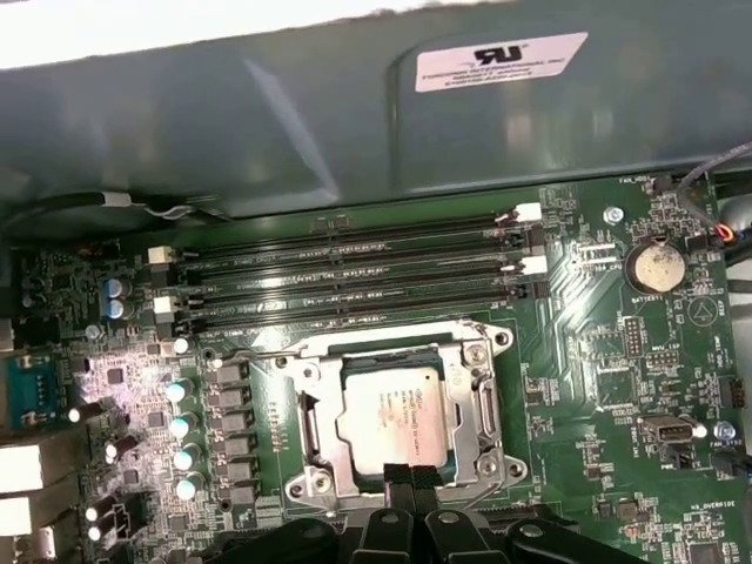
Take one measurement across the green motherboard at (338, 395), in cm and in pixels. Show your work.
Actual size ≈ 27.2 cm
Edge pixels: (103, 413), (734, 366)
Size in pixels = √((734 − 103)² + (413 − 366)²) = 633 px
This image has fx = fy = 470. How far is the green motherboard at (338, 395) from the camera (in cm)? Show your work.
Depth = focal length × actual size ÷ size in pixels = 470 × 27.2 ÷ 633 = 20.2 cm
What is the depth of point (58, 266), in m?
0.205
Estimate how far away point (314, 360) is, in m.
0.194
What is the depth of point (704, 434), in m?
0.181
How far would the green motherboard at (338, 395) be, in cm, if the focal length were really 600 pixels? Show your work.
Depth = focal length × actual size ÷ size in pixels = 600 × 27.2 ÷ 633 = 25.8 cm
